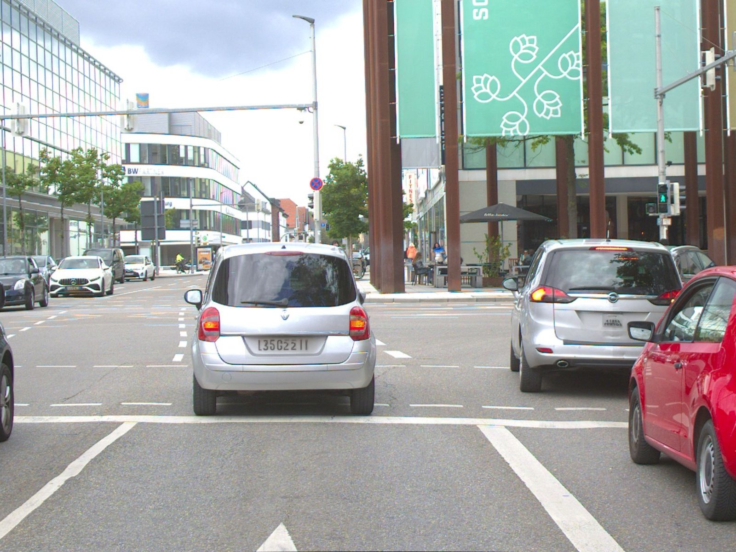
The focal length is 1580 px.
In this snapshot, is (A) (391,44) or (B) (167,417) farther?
(A) (391,44)

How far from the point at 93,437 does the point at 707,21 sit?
3807 centimetres

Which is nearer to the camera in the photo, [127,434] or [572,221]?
[127,434]

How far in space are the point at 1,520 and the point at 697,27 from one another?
41.5 metres

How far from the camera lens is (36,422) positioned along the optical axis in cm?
1389

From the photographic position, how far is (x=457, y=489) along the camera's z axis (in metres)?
10.2

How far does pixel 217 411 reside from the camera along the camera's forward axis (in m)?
13.9

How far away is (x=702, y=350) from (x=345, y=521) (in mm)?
2510

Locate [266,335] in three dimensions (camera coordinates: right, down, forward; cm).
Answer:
(-87, 51, 1349)

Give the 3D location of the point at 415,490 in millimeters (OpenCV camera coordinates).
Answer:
(304, 1366, 10120)

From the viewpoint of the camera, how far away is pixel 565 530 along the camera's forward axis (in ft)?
28.8

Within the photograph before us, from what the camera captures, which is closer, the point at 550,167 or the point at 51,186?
the point at 550,167

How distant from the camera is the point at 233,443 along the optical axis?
498 inches

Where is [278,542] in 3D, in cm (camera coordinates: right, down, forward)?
(-47, 138, 820)

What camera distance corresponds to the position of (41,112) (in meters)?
48.2

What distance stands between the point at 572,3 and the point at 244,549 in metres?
41.1

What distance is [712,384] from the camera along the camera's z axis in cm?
922

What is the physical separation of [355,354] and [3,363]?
317 cm

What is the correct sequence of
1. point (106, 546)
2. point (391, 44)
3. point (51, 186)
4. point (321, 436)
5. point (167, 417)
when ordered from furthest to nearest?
point (51, 186), point (391, 44), point (167, 417), point (321, 436), point (106, 546)

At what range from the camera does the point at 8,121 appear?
1877 inches

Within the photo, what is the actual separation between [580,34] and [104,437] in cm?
3683

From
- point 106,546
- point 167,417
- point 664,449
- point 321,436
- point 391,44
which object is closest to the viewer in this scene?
point 106,546

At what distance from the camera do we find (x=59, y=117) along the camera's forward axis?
47.7 m
